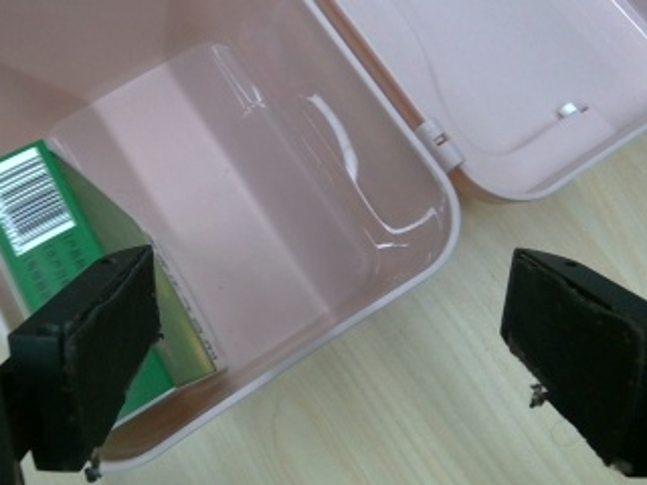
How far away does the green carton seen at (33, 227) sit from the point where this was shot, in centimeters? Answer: I'd say 13.0 centimeters.
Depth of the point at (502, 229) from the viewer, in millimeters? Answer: Somewhere near 292 millimeters.
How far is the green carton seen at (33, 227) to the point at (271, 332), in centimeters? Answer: Around 16.0 centimeters.
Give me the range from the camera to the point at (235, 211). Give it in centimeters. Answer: The camera is 28.0 centimeters from the point at (235, 211).
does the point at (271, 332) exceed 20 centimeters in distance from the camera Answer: yes
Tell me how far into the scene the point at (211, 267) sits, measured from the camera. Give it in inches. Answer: The camera is 10.7 inches from the point at (211, 267).
